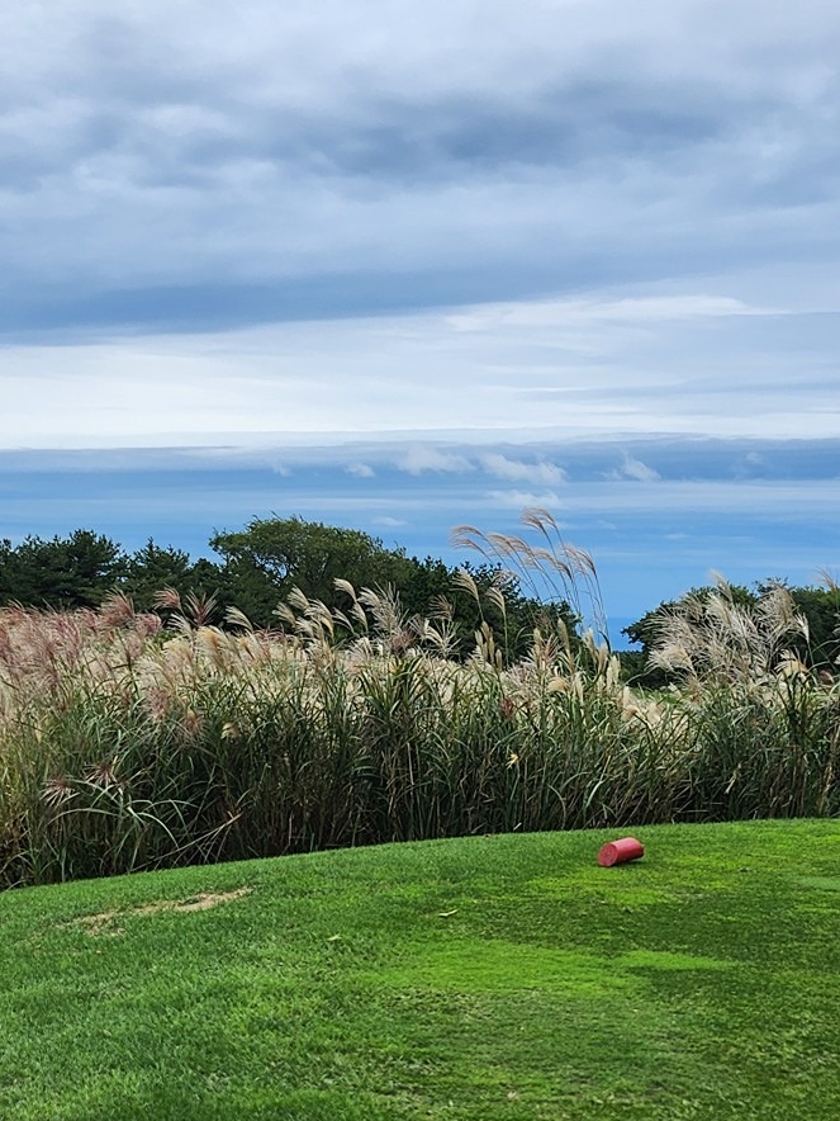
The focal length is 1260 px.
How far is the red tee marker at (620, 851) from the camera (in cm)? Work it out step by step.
Edges: (596, 859), (643, 846)
True size across the line of sight ≈ 21.9 cm
Apparent size = sqrt((643 - 596)^2 + (859 - 846)^2) = 49 px
Depth = focal length * true size / apparent size = 1260 * 21.9 / 49 = 563.1 cm
